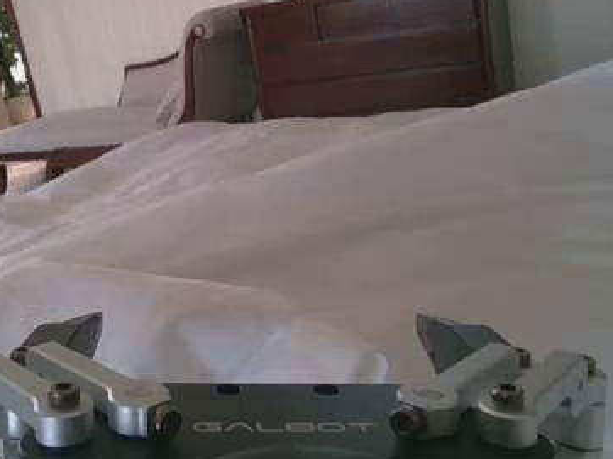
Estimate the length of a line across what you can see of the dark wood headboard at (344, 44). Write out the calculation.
True span ≈ 114.7 cm
Opposite edges: (255, 53), (506, 30)
Span in the image = √((506 − 255)² + (53 − 30)²) = 252 px
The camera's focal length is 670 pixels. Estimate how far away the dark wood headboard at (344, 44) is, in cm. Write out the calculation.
Depth = focal length × true span / span in the image = 670 × 114.7 / 252 = 305.0 cm
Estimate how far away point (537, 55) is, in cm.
305.9
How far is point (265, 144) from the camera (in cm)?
141.2
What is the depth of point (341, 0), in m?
2.972
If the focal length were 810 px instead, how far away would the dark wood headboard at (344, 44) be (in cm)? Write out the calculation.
Depth = focal length × true span / span in the image = 810 × 114.7 / 252 = 368.7 cm
